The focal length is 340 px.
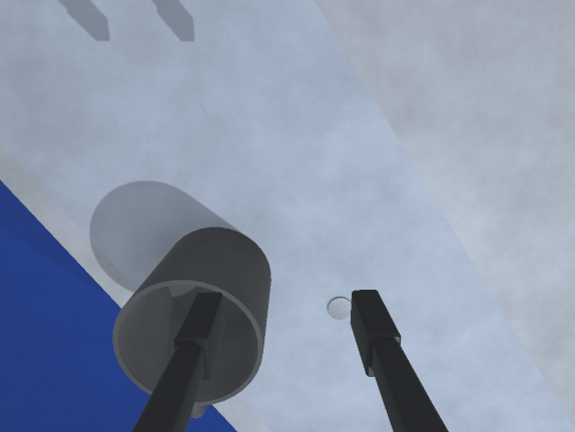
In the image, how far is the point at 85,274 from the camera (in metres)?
0.967

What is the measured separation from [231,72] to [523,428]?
0.414 meters

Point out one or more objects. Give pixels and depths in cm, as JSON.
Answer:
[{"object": "mug", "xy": [167, 307], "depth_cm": 27.1}, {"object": "coin", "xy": [340, 308], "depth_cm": 28.8}]

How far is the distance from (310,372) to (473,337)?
5.78 inches

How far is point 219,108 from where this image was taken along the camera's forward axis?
242mm

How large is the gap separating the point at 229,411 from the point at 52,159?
26.4 centimetres

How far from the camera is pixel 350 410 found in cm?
32.4

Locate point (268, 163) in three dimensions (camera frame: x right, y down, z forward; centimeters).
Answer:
(-1.4, -3.9, 25.3)

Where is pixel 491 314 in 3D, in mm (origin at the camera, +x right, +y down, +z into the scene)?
(175, 84, 291)

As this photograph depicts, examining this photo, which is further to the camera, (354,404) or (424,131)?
(354,404)

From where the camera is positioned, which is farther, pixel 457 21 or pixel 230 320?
pixel 230 320

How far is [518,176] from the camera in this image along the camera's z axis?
255mm

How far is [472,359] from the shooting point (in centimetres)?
30.6

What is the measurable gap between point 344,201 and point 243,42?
5.23 inches

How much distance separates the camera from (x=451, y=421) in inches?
12.91

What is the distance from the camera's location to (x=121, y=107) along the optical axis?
0.242 meters

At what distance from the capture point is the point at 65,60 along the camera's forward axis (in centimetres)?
23.3

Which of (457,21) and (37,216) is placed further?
(37,216)
